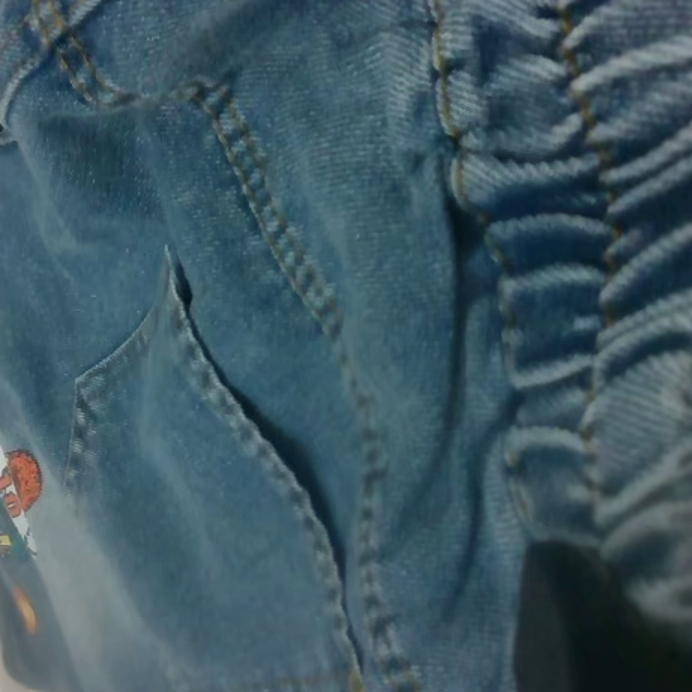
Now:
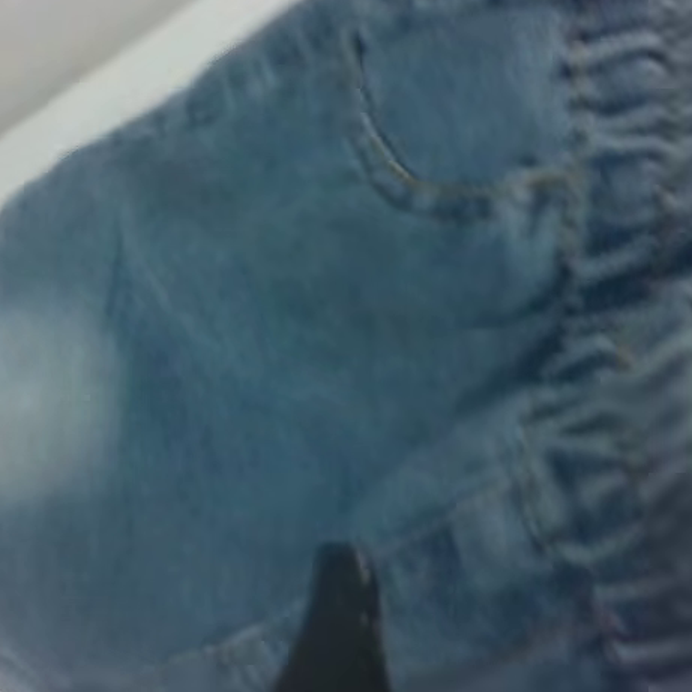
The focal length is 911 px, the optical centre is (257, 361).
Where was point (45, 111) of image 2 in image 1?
out of view
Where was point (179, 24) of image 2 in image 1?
out of view
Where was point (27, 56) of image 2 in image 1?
out of view
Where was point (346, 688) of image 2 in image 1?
on the gripper
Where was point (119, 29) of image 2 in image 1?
out of view
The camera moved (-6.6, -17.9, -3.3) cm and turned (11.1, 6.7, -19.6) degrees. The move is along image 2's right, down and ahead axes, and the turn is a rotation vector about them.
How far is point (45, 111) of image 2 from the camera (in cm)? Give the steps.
In image 1: out of view, so can't triangulate
Depth by eye ≈ 54.8 cm
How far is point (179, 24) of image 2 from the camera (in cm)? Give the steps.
In image 1: out of view, so can't triangulate
Depth by eye ≈ 45.3 cm
